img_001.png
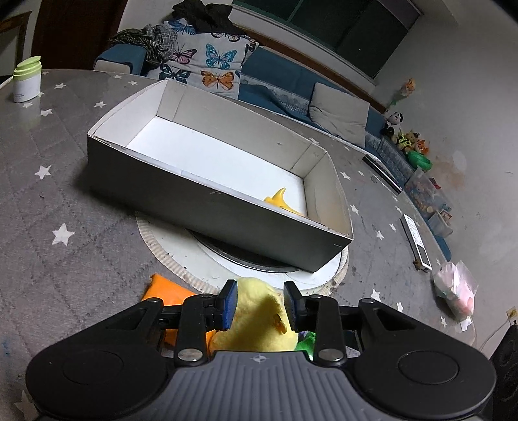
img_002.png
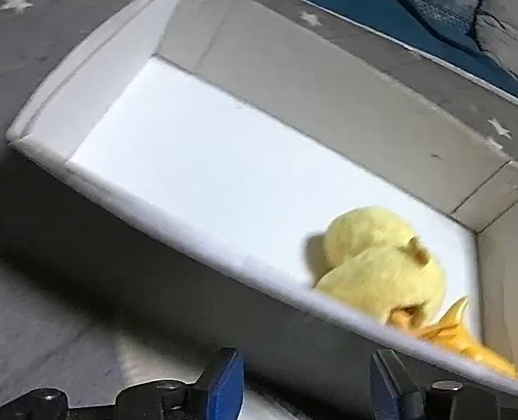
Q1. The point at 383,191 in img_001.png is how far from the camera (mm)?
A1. 584

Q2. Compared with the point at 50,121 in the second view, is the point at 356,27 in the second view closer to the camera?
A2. No

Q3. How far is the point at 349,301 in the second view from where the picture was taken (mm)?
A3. 252

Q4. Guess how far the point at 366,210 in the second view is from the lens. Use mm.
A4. 289

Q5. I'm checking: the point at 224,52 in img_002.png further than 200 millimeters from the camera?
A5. Yes

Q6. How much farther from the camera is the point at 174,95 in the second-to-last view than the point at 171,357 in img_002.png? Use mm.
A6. 63

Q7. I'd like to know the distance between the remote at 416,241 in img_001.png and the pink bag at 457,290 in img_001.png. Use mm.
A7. 153

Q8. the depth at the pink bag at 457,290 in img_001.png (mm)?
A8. 347

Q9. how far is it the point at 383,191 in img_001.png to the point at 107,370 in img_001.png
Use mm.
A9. 668

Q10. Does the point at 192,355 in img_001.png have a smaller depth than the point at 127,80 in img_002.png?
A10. Yes

